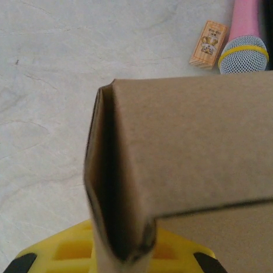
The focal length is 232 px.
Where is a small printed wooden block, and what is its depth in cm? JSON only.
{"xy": [208, 43], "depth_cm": 29.2}
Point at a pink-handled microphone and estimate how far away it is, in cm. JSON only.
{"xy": [243, 53], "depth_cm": 25.1}
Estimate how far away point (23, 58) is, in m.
0.313
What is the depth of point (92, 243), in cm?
7.0
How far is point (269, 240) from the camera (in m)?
0.131
